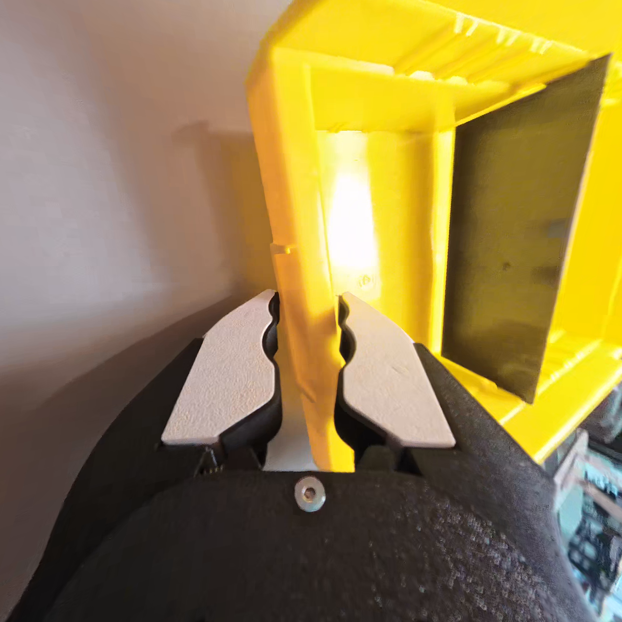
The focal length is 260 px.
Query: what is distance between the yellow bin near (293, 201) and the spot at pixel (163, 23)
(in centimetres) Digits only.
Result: 9.0
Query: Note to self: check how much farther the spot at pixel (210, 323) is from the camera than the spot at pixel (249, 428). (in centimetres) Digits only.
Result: 7.8
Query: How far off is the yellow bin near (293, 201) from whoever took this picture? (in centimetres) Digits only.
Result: 10.2
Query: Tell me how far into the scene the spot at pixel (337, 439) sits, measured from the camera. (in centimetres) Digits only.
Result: 14.0
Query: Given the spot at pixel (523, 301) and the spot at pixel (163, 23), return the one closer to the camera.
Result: spot at pixel (163, 23)
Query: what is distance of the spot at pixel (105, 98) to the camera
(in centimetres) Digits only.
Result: 10.3
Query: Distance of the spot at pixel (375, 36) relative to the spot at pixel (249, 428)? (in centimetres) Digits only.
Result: 13.2
